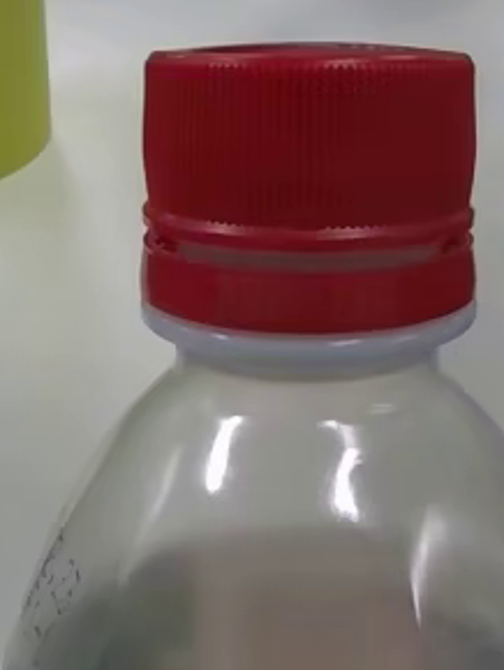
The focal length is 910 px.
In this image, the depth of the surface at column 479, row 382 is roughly 37.4 cm.
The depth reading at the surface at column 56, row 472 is 33.7 cm.
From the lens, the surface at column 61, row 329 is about 40.7 cm away.
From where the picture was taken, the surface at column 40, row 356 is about 39.2 cm away.
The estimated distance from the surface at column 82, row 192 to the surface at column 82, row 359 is 14.9 cm.
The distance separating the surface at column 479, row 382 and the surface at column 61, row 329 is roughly 18.3 cm.
